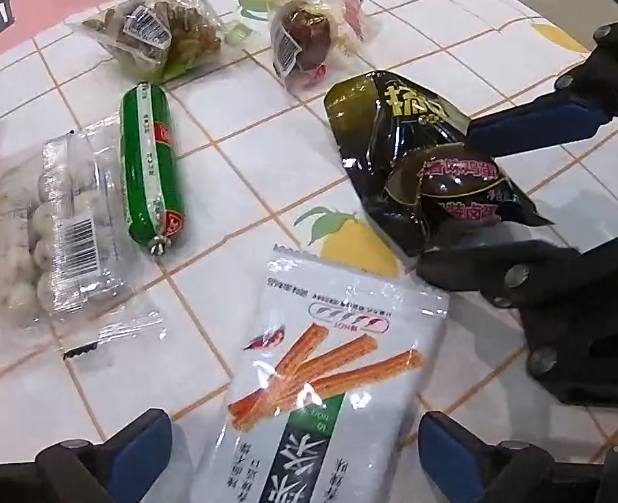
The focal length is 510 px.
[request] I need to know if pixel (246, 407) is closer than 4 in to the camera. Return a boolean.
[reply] False
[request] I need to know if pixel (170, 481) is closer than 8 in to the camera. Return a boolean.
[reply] True
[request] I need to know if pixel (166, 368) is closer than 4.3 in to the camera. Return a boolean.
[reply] False
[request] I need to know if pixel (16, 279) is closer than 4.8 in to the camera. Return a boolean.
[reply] False
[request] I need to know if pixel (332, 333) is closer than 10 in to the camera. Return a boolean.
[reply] True
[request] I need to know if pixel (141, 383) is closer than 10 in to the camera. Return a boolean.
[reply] True
